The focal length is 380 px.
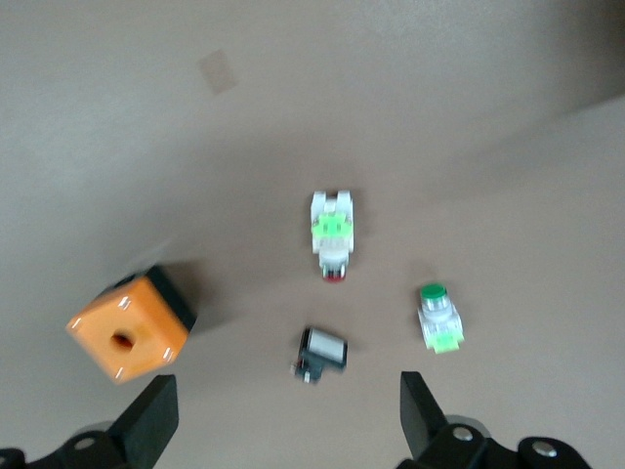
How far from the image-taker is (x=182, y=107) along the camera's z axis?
324 mm

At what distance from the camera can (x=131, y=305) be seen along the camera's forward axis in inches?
13.01

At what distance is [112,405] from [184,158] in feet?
1.101

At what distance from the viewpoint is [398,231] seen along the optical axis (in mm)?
362

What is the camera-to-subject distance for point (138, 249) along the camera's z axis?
1.247ft

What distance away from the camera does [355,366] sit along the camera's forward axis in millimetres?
429

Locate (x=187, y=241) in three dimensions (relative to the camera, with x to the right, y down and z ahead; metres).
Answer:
(-0.127, 0.003, 0.374)

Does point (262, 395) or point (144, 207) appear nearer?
point (144, 207)

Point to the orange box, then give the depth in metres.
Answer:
(128, 337), 0.359 metres

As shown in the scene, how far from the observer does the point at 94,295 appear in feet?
1.327

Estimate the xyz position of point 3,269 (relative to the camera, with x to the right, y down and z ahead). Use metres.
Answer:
(-0.329, 0.032, 0.396)

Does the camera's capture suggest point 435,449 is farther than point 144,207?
No

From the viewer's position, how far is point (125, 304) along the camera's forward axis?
32.9cm

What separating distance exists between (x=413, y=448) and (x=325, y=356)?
258 mm

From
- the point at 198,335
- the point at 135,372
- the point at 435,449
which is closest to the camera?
the point at 435,449

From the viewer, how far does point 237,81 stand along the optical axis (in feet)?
1.030

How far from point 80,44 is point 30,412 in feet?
1.482

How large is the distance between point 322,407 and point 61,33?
0.455m

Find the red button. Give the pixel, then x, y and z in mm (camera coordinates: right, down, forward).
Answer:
(333,264), at (17, 24, 352)
